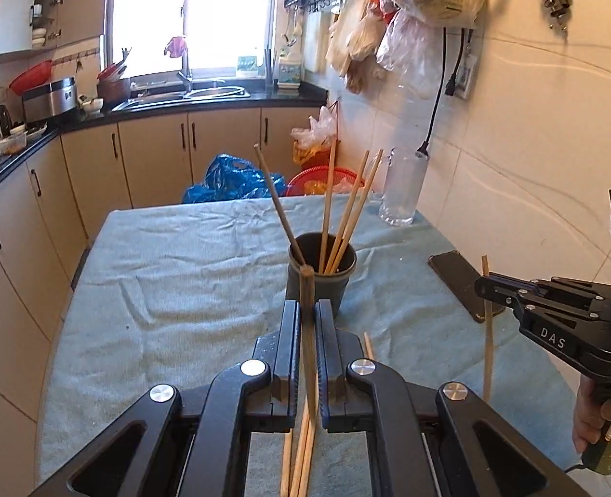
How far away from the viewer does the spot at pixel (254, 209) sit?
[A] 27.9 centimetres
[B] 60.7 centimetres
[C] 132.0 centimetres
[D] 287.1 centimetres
B
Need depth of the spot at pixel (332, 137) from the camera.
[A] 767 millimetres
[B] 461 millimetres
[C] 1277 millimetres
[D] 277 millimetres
C
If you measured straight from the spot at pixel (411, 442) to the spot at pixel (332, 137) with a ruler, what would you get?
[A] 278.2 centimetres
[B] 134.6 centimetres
B
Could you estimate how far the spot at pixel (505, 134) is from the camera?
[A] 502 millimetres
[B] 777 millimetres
A
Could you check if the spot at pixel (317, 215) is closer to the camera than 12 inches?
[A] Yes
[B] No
B
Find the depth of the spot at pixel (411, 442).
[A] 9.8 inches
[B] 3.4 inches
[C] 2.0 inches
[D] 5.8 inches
C
